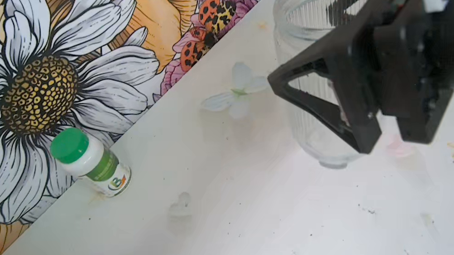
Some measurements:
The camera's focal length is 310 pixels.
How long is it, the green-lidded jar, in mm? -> 105
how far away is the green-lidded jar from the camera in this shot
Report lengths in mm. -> 366
